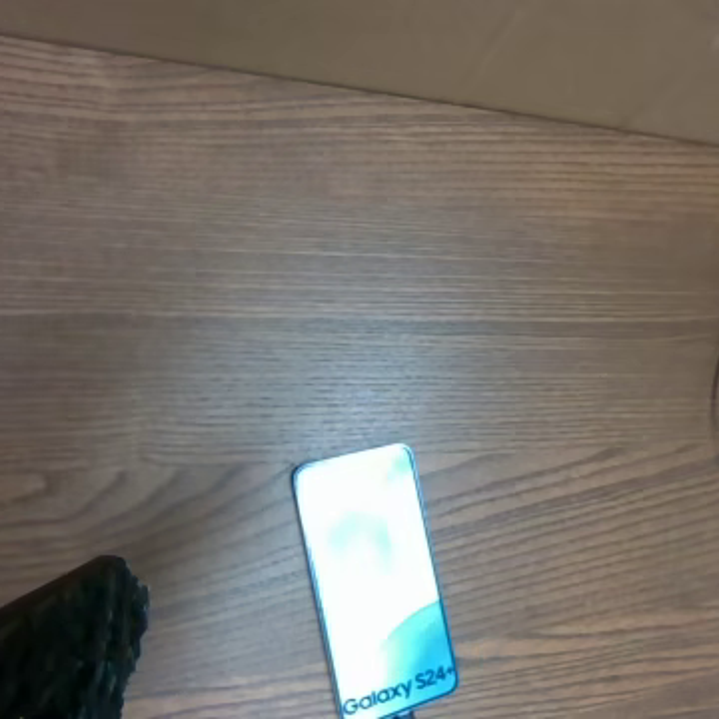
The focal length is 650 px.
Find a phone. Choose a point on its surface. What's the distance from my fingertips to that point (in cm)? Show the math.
Where the fingertips would meet: at (446, 590), depth ≈ 9.5 cm
Phone: at (360, 508), depth ≈ 40.0 cm
Ahead = object depth − fingertip depth = 40.0 − 9.5 = 30.5 cm
Right of the fingertips ≈ -5.6 cm
Down from the fingertips ≈ 5.7 cm
Total distance = √(ahead² + right² + down²) = √(30.5² + (-5.6)² + 5.7²) = 31.5 cm
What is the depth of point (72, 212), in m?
0.377
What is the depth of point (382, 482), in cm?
40.7
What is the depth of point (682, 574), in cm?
48.8
